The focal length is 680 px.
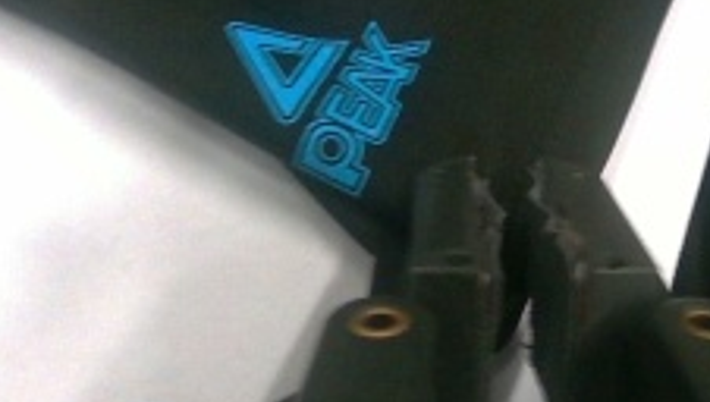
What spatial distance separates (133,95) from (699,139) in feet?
0.332

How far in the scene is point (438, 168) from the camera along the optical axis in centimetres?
10.1

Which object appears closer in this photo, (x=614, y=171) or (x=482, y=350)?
(x=482, y=350)

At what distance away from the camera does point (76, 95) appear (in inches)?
4.23

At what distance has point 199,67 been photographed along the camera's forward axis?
0.113 m

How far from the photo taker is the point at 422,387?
0.063m

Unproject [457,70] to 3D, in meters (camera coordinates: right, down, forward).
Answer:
(0.018, -0.022, 0.116)

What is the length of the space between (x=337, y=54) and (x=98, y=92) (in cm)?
3.7

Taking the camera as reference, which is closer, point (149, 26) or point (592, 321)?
point (592, 321)

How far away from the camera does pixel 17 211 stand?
0.330 feet

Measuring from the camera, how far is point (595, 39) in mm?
121

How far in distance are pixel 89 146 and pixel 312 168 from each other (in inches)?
1.26

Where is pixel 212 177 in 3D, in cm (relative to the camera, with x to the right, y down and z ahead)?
(-2.1, -0.3, 10.4)

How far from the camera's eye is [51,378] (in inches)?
4.38

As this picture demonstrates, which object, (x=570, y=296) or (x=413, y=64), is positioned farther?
(x=413, y=64)

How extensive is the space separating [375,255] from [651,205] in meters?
0.049

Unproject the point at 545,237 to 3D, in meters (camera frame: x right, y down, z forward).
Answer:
(0.025, 0.005, 0.085)

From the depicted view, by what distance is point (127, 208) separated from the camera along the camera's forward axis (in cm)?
10.1

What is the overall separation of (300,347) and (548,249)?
1.47 inches

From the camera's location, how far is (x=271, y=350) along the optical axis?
102 mm

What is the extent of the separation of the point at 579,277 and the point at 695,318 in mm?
13
